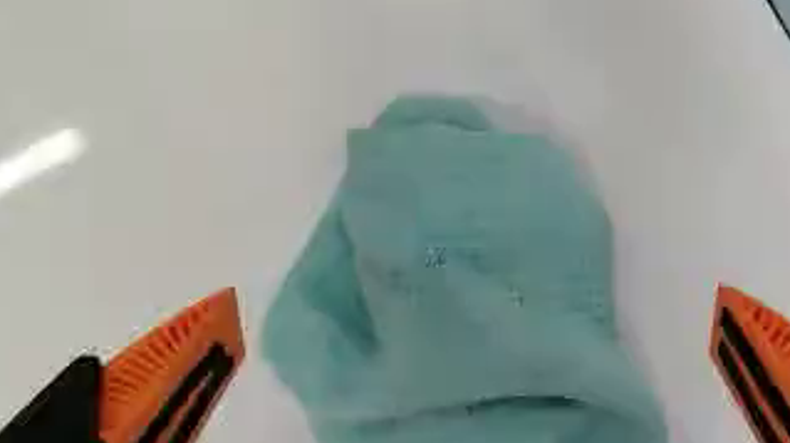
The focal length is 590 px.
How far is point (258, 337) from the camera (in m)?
0.310
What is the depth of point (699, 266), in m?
0.301
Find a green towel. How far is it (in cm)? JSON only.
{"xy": [481, 372], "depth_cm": 23.4}
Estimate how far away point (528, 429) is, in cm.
25.9
